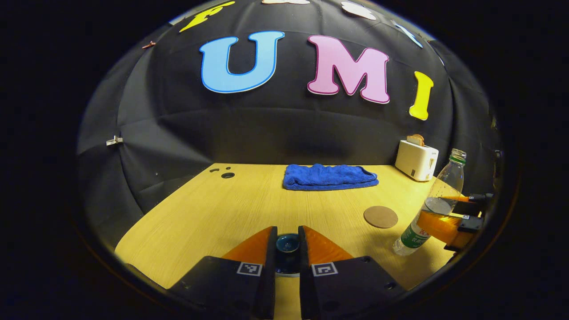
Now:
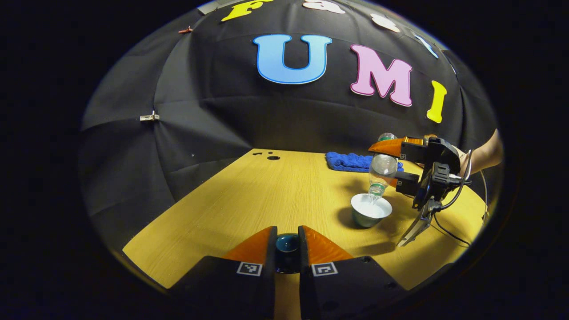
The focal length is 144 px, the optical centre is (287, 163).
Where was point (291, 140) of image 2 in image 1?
[247, 154]
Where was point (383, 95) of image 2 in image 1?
[351, 92]
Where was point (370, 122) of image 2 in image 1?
[336, 126]
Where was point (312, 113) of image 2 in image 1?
[264, 122]
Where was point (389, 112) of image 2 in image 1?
[360, 113]
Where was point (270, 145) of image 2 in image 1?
[229, 159]
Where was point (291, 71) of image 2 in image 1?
[236, 77]
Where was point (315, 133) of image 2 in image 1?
[271, 144]
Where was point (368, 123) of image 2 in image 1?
[334, 128]
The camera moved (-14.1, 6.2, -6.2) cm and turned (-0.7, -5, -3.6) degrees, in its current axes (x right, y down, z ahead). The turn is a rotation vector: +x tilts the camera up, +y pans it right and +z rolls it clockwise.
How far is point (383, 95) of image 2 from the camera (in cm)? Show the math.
In image 1: (351, 92)
Lens distortion: too large to triangulate
Depth: about 48.6 cm
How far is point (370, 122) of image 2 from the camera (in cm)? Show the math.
In image 1: (336, 126)
Lens distortion: too large to triangulate
Depth: about 57.8 cm
